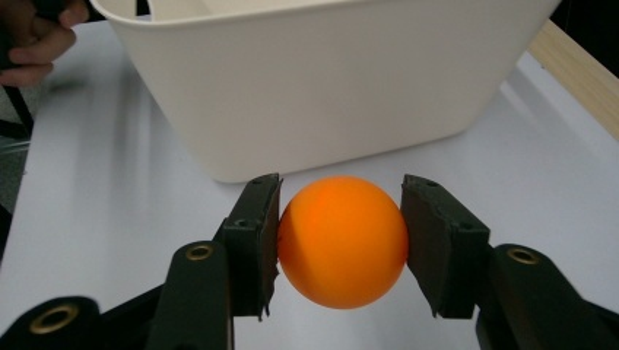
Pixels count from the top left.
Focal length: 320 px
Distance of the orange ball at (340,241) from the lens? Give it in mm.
~82 millimetres
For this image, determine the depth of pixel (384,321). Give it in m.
~0.206 metres
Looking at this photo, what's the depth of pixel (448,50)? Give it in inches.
~7.2 inches
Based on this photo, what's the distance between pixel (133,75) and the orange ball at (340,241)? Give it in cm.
~33.5 centimetres
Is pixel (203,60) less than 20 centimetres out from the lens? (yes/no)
yes
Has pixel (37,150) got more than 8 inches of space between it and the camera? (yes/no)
yes
